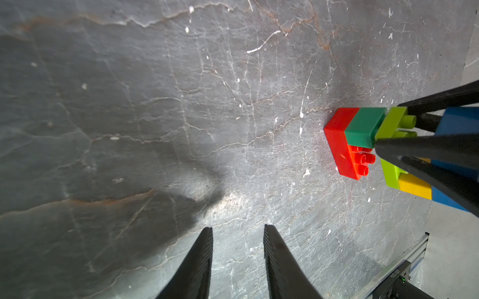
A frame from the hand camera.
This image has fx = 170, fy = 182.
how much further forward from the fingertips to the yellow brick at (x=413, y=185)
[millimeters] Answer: 43
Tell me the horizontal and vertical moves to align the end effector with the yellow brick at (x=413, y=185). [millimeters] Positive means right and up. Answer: (139, 0)
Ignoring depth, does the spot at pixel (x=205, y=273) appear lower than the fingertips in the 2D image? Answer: yes
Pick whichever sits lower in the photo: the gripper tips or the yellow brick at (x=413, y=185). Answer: the gripper tips
